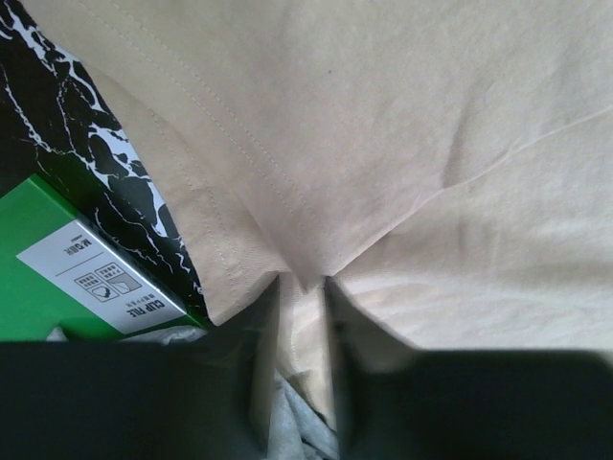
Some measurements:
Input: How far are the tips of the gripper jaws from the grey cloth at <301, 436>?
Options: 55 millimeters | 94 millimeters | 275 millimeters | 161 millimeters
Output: 161 millimeters
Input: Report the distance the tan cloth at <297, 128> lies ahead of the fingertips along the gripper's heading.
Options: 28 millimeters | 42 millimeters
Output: 42 millimeters
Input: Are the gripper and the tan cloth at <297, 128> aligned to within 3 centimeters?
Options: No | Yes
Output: No
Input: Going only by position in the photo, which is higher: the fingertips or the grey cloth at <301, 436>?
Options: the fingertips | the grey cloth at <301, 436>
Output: the fingertips
